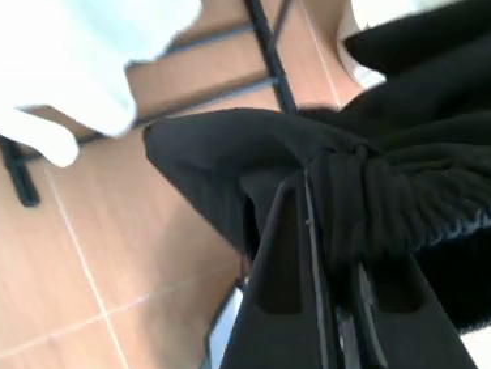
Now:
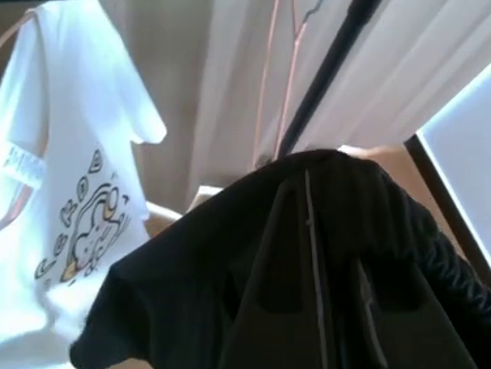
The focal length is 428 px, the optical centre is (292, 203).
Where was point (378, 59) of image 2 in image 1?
out of view
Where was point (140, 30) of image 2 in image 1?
out of view
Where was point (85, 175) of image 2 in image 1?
out of view
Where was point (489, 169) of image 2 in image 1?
out of view
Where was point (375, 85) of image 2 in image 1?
out of view
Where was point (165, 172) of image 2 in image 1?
out of view
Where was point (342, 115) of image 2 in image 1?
out of view
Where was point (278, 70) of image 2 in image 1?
out of view
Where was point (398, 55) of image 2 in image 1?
out of view
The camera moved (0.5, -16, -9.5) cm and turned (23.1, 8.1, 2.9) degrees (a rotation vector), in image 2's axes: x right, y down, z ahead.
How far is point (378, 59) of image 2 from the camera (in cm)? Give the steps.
Match in image 1: out of view, so can't triangulate
Depth ≈ 105.0 cm
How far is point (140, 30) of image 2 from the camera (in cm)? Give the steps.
Match in image 1: out of view, so can't triangulate
Depth ≈ 63.4 cm
